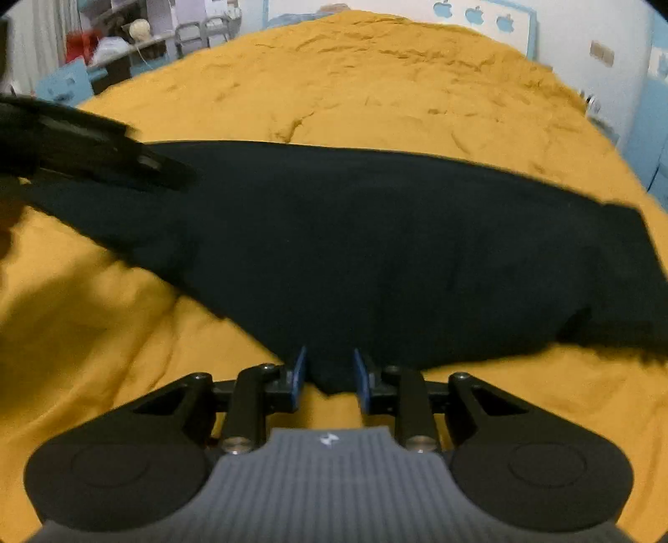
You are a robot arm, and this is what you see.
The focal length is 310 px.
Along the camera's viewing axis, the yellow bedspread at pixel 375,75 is 645 millimetres out.
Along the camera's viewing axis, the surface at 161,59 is 1436 millimetres out.
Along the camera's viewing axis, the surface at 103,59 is 1388 millimetres out.
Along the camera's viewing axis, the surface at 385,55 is 878 millimetres out.
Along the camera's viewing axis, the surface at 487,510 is 40 millimetres out.
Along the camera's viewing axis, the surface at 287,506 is 45 millimetres out.
